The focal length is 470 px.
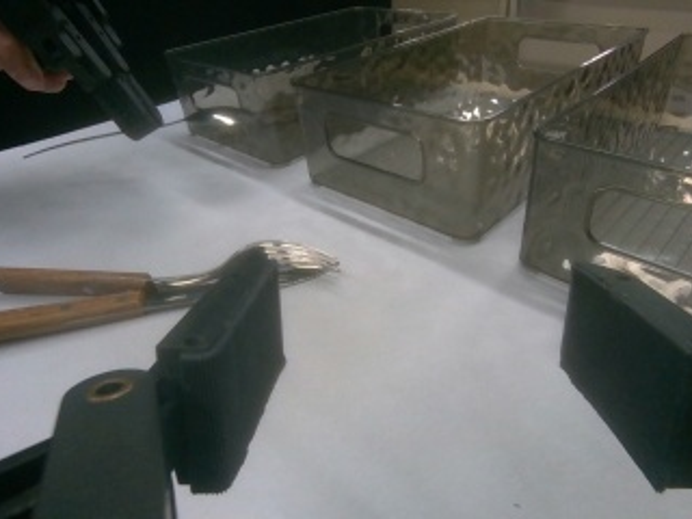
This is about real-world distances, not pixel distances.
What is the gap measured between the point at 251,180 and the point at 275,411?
227 millimetres

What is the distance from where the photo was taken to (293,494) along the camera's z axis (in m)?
0.170

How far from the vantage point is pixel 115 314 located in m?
0.254

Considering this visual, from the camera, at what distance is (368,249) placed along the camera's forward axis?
0.289 m

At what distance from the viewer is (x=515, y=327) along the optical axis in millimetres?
223

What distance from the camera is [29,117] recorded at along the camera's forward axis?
567mm

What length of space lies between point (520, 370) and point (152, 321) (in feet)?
0.614

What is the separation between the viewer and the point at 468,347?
21.7cm

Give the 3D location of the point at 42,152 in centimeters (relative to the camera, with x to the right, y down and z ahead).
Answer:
(-29.2, -10.3, 47.3)

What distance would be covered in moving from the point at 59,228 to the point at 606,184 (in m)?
0.352

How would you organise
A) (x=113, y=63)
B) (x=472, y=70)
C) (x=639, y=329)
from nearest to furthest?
(x=639, y=329)
(x=113, y=63)
(x=472, y=70)

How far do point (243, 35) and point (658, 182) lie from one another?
429mm

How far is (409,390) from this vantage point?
0.201m

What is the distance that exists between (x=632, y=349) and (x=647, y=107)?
0.343m

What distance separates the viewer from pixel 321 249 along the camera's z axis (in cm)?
29.6

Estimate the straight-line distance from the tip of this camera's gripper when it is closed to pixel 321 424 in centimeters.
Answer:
10.5

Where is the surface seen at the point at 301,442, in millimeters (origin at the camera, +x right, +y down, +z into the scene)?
(-17, 72, 187)

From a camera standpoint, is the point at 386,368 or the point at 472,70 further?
the point at 472,70

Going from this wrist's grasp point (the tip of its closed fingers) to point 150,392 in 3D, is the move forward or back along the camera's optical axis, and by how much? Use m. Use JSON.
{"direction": "back", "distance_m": 0.047}

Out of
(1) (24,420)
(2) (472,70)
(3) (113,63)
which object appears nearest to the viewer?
(1) (24,420)

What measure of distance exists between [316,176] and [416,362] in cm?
18.9

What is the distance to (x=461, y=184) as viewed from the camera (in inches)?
10.30

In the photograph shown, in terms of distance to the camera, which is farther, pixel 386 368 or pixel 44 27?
pixel 44 27

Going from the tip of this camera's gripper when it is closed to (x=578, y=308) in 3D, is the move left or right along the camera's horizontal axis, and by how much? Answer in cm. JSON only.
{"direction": "right", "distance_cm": 3.0}

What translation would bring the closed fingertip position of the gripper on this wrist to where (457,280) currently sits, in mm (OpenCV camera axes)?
(45, 5, 146)

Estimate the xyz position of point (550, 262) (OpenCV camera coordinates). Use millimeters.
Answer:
(108, 2, 241)
